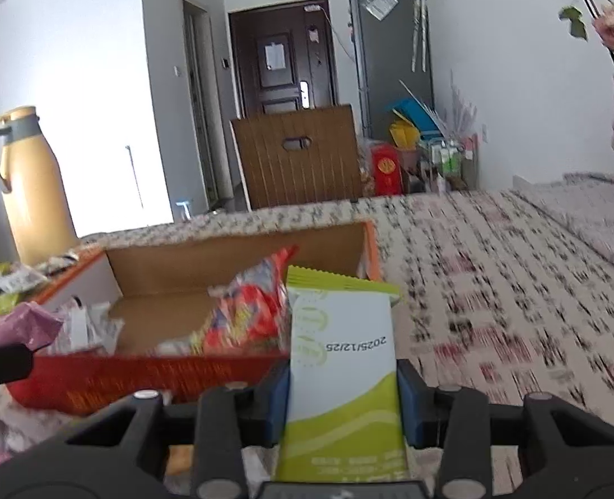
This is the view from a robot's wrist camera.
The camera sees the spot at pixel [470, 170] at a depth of 2.1 m.
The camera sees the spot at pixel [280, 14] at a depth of 4.3 m.
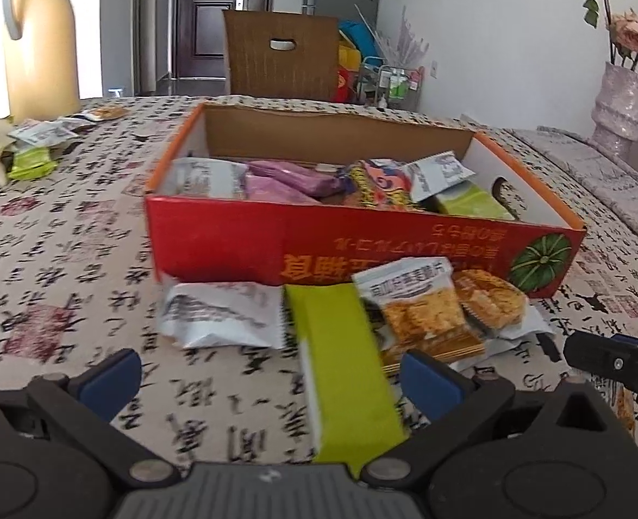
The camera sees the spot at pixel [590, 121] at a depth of 0.9 m.
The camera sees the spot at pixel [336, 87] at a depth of 1.3 m.
